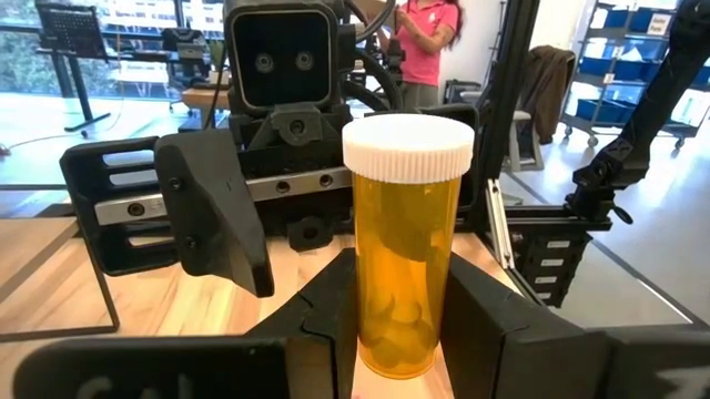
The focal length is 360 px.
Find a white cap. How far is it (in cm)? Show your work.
Position in the image: (405, 149)
Opposite edges: (343, 149), (472, 149)
Apparent size = 472 - 343 = 129 px
Real size: about 2.6 cm
Depth = focal length * real size / apparent size = 360 * 2.6 / 129 = 7.3 cm
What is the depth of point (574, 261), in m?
0.715
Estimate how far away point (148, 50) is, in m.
3.409
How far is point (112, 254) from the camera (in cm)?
15.1
